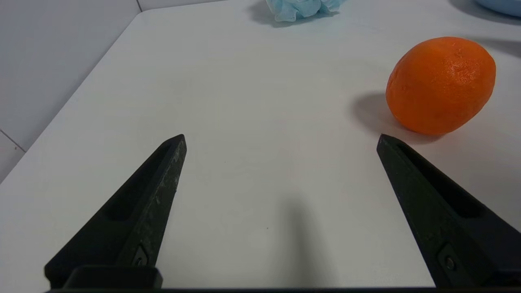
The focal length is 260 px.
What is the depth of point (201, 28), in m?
0.452
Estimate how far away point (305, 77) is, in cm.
31.3
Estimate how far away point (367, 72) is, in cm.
30.8
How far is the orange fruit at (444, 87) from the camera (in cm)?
19.3
